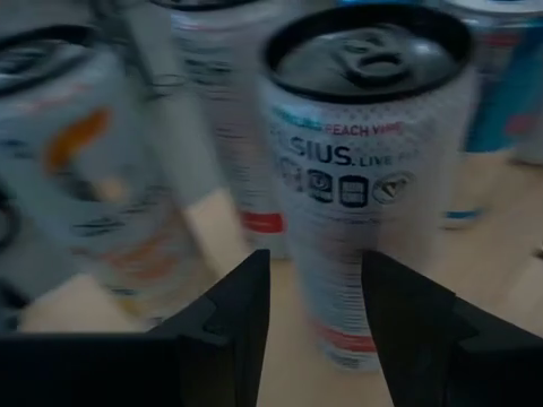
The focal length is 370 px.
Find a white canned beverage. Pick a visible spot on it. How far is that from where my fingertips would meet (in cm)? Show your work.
Where the fingertips would meet: pixel (324, 271), depth ≈ 11.0 cm
White canned beverage: pixel (37, 112), depth ≈ 10.7 cm
Forward = object depth − fingertip depth = 10.7 − 11.0 = -0.3 cm
Right of the fingertips ≈ -8.5 cm
Down from the fingertips ≈ -4.7 cm
Distance = √(forward² + right² + down²) = √((-0.3)² + (-8.5)² + (-4.7)²) = 9.7 cm
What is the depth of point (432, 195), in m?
0.10
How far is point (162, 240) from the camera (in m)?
0.16
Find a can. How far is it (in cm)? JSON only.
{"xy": [368, 85], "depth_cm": 8.8}
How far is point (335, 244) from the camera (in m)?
0.11
